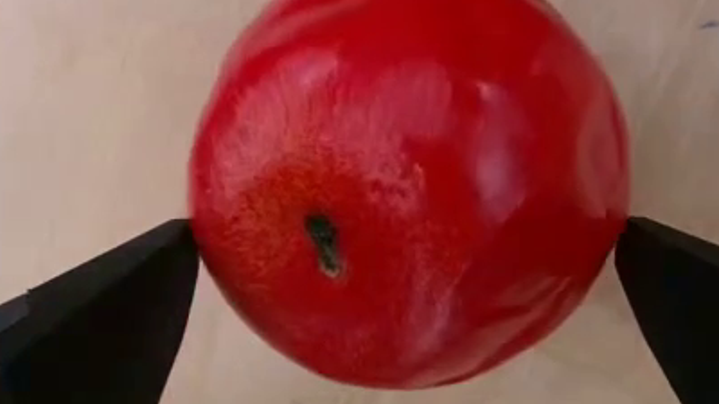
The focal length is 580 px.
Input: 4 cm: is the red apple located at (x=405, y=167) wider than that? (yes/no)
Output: Yes
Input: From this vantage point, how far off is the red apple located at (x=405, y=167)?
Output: 0.085 m
